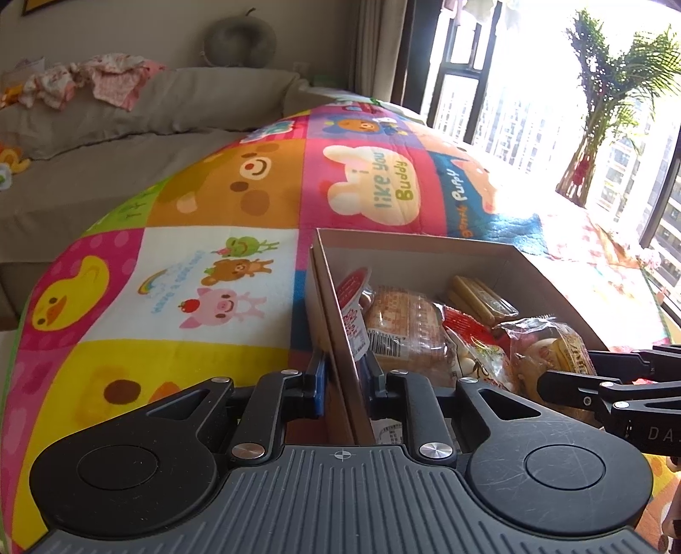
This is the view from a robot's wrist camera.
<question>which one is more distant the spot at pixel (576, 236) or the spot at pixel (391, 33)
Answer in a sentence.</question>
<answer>When the spot at pixel (576, 236) and the spot at pixel (391, 33) are compared by camera distance, the farther is the spot at pixel (391, 33).</answer>
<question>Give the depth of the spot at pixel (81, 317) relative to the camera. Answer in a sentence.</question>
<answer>The distance from the camera to the spot at pixel (81, 317) is 25.7 centimetres.</answer>
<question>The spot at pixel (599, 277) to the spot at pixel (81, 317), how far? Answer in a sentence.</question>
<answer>As the crow flies, the spot at pixel (599, 277) to the spot at pixel (81, 317) is 76.3 centimetres.</answer>
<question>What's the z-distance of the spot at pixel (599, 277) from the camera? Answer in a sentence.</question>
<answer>Seen from the camera, the spot at pixel (599, 277) lies at a depth of 43.1 centimetres.</answer>
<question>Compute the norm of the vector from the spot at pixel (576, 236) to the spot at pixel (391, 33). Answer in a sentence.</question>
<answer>The segment joining the spot at pixel (576, 236) and the spot at pixel (391, 33) has a length of 99.3 centimetres.</answer>
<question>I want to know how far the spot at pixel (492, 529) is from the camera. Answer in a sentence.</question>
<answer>Along the camera's viewing axis, the spot at pixel (492, 529) is 3.6 centimetres out.</answer>
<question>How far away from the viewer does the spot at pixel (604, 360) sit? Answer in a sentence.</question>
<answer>Relative to the camera, the spot at pixel (604, 360) sits at a depth of 14.6 centimetres.</answer>
